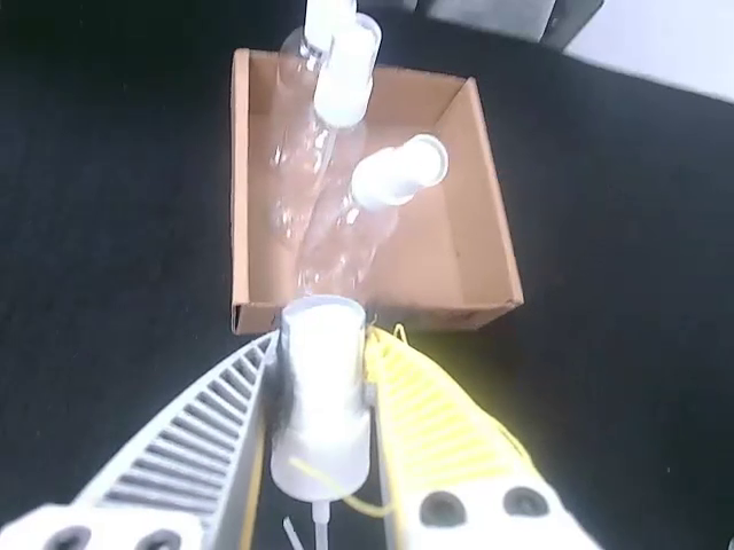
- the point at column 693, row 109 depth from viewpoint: 0.483 metres
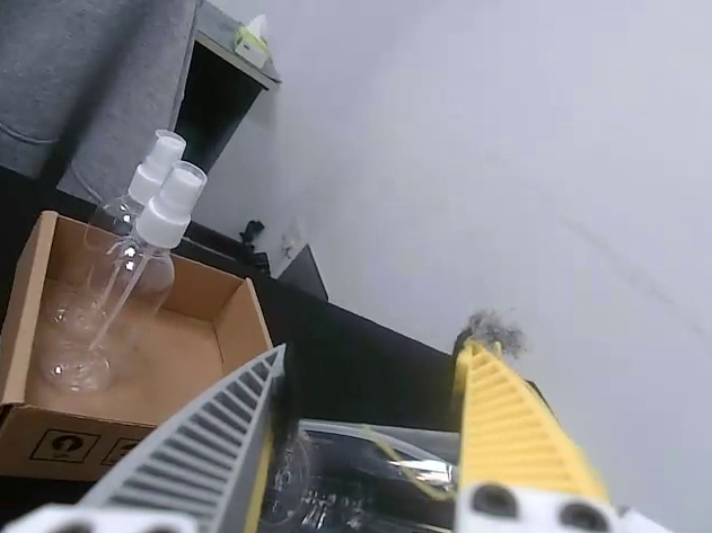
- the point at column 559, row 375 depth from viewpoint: 0.871 metres
